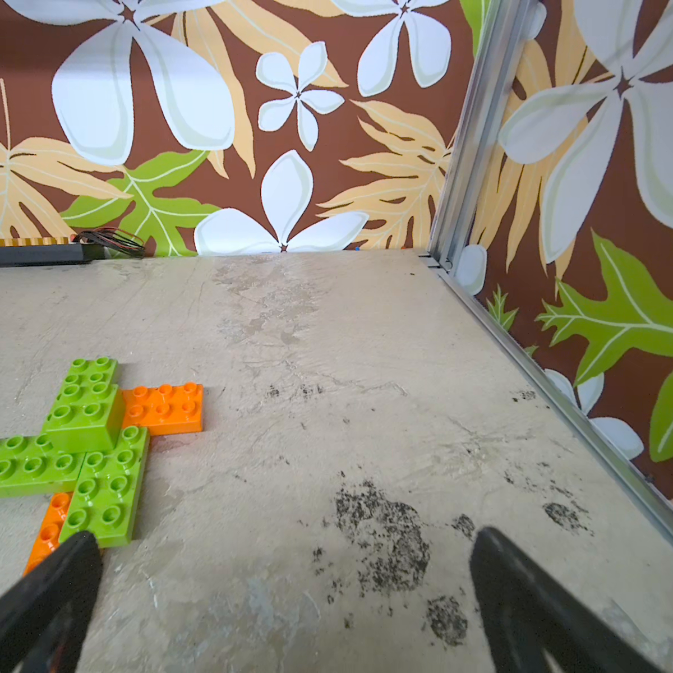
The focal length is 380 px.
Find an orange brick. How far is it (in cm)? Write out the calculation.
Pixel: (162, 410)
Edge pixels: (161, 386), (165, 434)
Apparent size = sqrt((165 - 161)^2 + (434 - 386)^2) = 48 px
Actual size ≈ 3.0 cm
Depth = focal length * actual size / apparent size = 380 * 3.0 / 48 = 23.8 cm
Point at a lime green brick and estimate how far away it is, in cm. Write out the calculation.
Pixel: (102, 510)
Edge pixels: (78, 480), (140, 491)
Apparent size = sqrt((140 - 78)^2 + (491 - 480)^2) = 63 px
Actual size ≈ 3.4 cm
Depth = focal length * actual size / apparent size = 380 * 3.4 / 63 = 20.5 cm
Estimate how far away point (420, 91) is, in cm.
43.1
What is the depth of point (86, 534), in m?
0.091
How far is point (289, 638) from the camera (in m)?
0.170
